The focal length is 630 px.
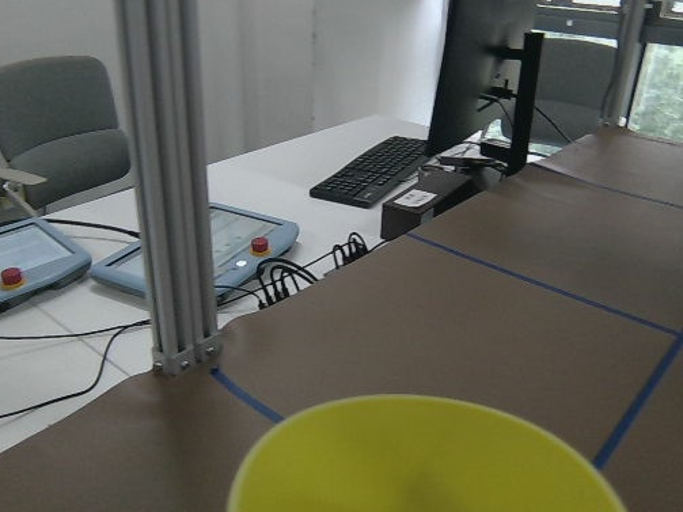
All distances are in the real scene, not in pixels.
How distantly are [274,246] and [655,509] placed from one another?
2.125 ft

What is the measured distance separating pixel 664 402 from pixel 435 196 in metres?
0.575

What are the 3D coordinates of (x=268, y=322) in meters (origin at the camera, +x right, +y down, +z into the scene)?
(-0.084, 0.076, 0.724)

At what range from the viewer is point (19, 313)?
88.2 centimetres

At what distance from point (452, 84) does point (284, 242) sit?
1.434ft

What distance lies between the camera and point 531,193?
1.114 m

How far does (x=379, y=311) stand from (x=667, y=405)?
1.052 ft

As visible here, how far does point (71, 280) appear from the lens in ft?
3.077

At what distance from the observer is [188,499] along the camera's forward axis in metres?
0.500

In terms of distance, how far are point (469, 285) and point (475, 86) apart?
0.547 m

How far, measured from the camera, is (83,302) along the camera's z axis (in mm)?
904

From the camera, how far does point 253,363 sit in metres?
0.654

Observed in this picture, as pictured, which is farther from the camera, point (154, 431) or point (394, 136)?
point (394, 136)

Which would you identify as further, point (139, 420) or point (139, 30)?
point (139, 420)

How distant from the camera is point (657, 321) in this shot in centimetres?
76.0

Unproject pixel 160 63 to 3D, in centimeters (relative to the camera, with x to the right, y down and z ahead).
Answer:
(-14.7, -15.7, 51.5)

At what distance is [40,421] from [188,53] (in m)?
0.444

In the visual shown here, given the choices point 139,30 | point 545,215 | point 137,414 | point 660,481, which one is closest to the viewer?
point 139,30

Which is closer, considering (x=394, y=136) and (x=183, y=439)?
(x=183, y=439)

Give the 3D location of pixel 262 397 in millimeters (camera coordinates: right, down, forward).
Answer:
(-75, 135, 607)

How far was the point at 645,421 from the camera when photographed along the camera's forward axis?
0.608m

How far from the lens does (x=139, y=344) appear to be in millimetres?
828

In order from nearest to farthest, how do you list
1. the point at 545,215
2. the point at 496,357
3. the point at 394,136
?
the point at 496,357 < the point at 545,215 < the point at 394,136
